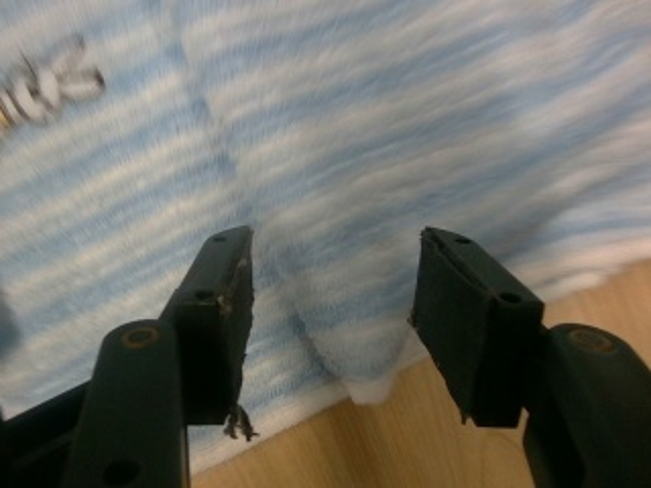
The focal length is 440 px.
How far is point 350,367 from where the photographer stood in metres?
0.117

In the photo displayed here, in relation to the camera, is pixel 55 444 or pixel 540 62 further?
pixel 540 62

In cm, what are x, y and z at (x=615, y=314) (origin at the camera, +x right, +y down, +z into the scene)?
(9.1, 2.2, 14.6)

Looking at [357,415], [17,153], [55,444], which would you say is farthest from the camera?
[357,415]

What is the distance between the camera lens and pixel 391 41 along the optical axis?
0.391 ft

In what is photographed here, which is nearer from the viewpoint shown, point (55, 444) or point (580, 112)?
point (55, 444)

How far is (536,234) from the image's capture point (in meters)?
0.129

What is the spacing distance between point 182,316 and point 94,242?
0.191 ft

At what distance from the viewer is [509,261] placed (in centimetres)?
12.9

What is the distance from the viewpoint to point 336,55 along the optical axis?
117 millimetres

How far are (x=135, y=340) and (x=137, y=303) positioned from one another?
0.053m

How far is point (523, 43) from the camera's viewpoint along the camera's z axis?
4.85 inches

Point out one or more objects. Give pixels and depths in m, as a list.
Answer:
- bunny [53, 84]: 0.109 m

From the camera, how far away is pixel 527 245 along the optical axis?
12.9 centimetres

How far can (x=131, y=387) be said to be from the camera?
0.057 meters

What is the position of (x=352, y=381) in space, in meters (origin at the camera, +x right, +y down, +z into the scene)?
(0.007, 0.037, 0.118)

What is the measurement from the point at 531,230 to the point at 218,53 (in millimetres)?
98

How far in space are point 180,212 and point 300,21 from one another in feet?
0.195
